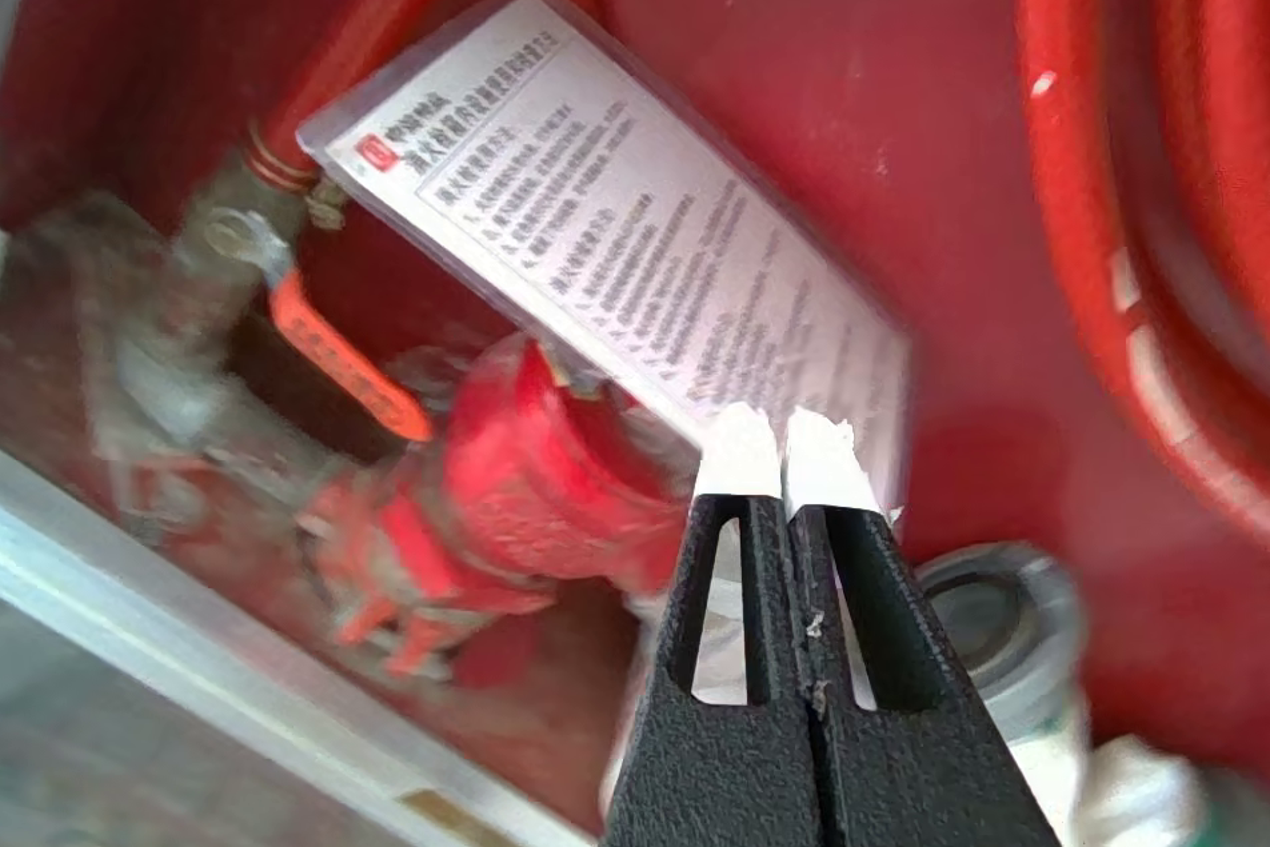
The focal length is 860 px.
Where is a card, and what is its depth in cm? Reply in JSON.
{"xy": [618, 218], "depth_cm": 24.7}
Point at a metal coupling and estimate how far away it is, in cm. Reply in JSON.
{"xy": [999, 632], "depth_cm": 38.3}
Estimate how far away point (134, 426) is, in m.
0.378
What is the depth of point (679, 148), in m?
0.288
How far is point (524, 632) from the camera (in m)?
0.489
